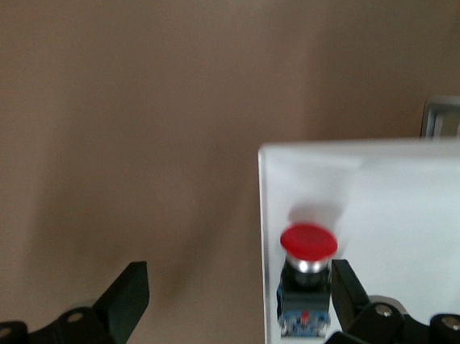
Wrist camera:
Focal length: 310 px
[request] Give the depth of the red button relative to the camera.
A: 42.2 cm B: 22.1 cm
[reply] B
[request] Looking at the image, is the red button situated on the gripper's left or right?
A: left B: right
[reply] B
